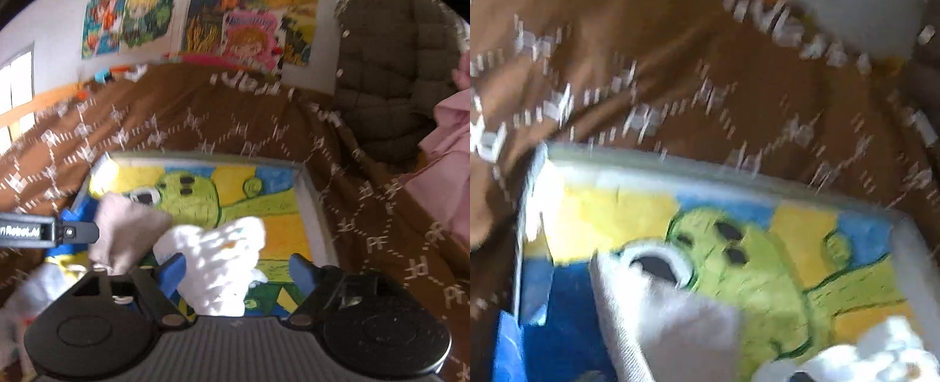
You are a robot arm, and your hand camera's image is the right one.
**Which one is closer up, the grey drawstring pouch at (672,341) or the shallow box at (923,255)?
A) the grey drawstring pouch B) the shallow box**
A)

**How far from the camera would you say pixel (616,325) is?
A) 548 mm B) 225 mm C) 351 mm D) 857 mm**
B)

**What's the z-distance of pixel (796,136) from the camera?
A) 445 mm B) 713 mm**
A)

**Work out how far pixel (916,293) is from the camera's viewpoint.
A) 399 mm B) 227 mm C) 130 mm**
A)

